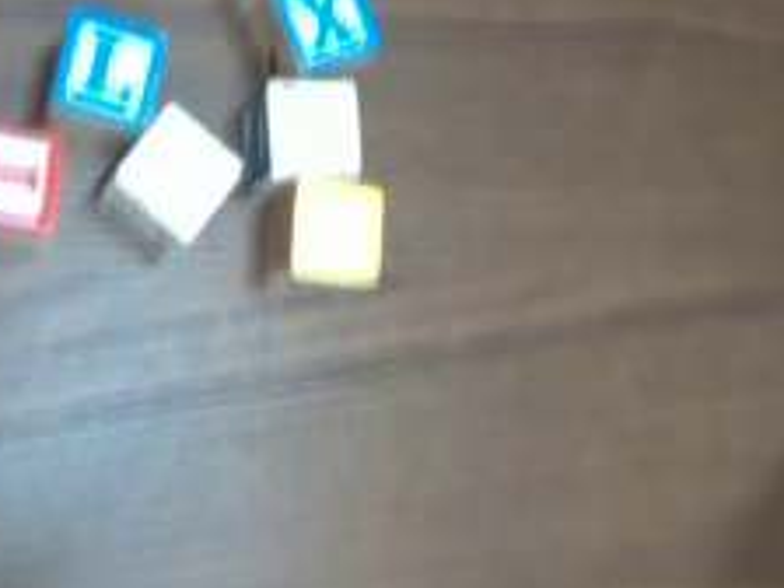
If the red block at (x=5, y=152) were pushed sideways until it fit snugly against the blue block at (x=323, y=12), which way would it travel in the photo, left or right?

right

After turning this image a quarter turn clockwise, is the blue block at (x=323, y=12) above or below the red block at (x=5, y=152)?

below

